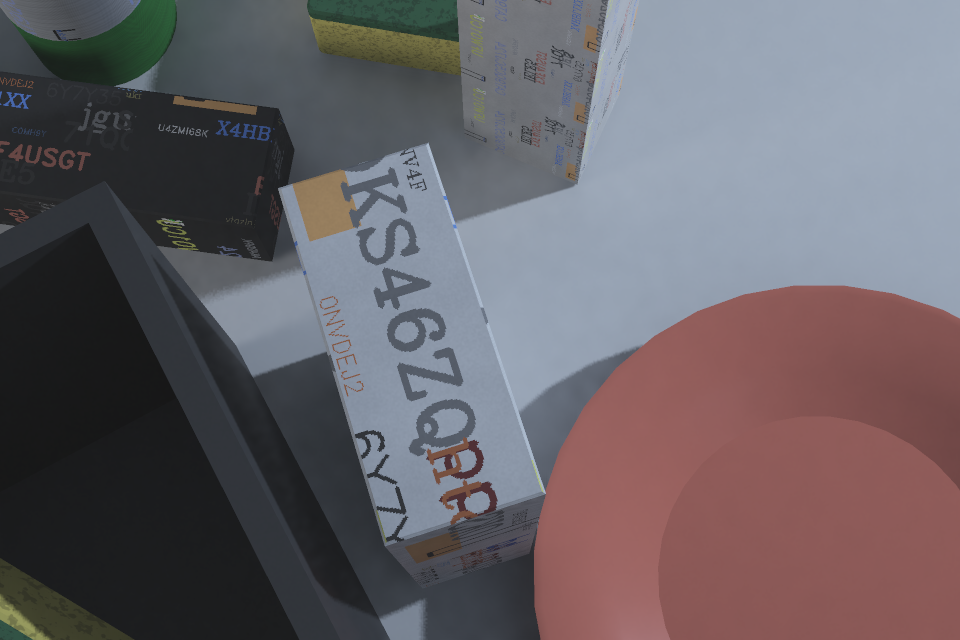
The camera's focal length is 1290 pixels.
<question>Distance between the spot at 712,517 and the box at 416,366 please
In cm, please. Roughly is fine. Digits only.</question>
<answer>19</answer>
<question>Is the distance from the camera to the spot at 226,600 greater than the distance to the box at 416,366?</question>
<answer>Yes</answer>
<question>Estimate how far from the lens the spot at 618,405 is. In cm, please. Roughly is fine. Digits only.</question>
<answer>46</answer>
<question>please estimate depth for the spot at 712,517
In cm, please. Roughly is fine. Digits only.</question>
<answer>47</answer>
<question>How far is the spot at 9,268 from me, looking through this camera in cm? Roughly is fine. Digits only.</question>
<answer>32</answer>
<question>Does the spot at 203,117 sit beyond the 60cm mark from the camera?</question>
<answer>No</answer>
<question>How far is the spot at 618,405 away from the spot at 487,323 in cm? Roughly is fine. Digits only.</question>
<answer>15</answer>
